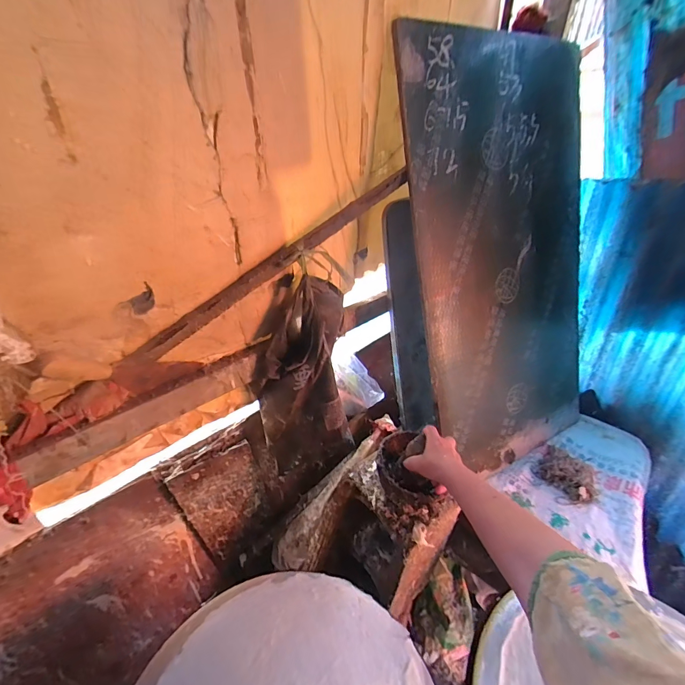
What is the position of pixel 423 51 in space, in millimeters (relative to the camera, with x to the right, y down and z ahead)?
(134, -480, 594)

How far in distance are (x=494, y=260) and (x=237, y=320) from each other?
532 mm

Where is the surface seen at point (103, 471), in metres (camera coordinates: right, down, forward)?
(-0.368, 0.199, 0.555)

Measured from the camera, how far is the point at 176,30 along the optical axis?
1.165 ft

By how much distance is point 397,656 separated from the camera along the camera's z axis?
1.522 feet

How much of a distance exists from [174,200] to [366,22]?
403 millimetres

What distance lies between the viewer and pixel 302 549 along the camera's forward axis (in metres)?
0.789

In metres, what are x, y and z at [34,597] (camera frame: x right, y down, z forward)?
(-0.470, 0.388, 0.549)

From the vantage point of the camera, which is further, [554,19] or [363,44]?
[554,19]

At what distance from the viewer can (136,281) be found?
0.445 meters

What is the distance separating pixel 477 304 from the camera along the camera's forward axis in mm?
762

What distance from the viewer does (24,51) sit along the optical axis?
282 mm

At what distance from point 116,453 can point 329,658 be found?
0.420 meters

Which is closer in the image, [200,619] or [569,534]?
[200,619]

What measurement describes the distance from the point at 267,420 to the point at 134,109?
1.620 ft

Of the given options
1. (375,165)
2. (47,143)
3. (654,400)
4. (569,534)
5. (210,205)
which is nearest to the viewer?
(47,143)

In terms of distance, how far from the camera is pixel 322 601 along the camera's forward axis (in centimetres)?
51.4

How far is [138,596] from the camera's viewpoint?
27.42 inches

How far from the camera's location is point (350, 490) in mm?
694

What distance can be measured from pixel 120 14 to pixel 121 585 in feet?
2.733

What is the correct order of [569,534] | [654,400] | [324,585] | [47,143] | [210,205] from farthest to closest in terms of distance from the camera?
[654,400], [569,534], [324,585], [210,205], [47,143]

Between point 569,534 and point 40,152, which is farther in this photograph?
point 569,534

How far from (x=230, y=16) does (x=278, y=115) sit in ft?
0.354
